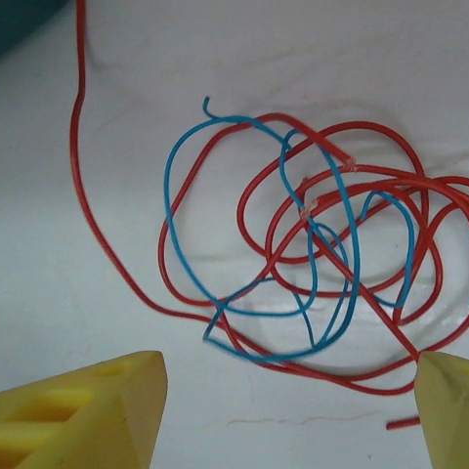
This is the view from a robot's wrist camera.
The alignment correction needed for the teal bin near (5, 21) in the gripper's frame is 12.9 cm left and 8.1 cm up.
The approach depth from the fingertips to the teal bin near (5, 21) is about 12.6 cm.
